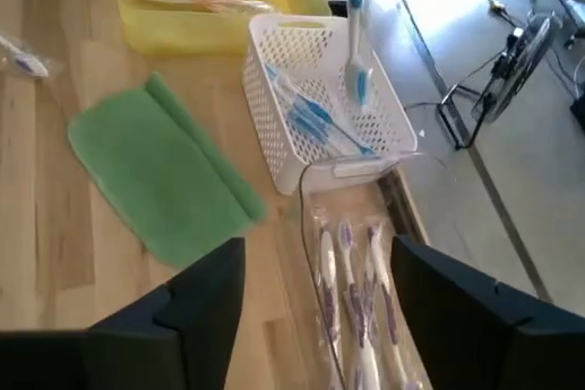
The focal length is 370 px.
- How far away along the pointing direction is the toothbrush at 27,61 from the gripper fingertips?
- ~28.5 centimetres
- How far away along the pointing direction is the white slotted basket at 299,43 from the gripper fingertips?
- ~38.0 centimetres
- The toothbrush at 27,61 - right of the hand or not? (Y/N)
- N
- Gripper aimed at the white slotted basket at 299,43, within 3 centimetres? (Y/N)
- N
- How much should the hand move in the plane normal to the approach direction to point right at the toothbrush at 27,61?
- 27.2 centimetres left, then 4.5 centimetres up
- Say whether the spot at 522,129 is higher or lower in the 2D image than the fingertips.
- higher
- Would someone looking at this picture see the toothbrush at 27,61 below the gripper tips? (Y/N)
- N
